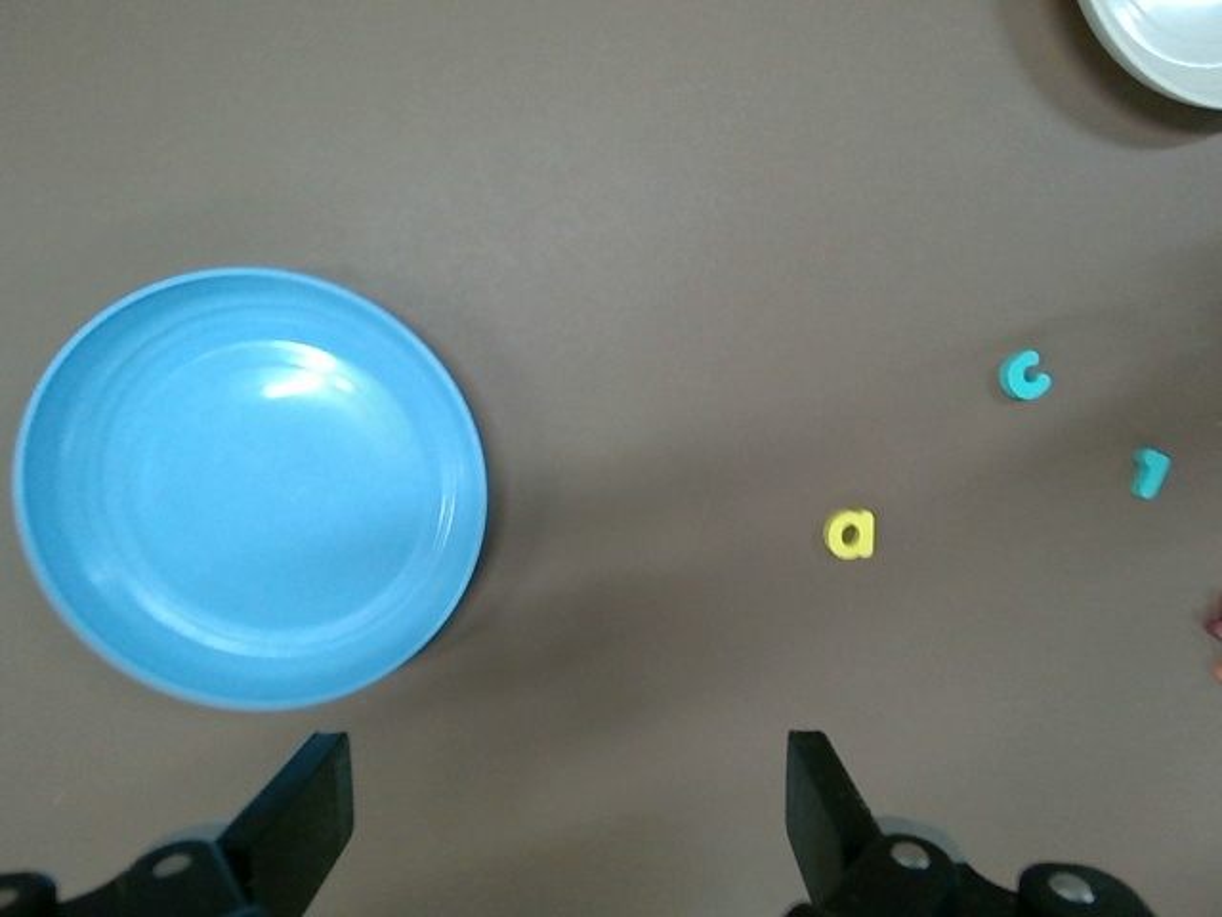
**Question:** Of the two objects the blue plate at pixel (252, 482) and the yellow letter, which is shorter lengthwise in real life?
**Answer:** the yellow letter

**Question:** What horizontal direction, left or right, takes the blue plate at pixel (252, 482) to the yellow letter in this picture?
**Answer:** right

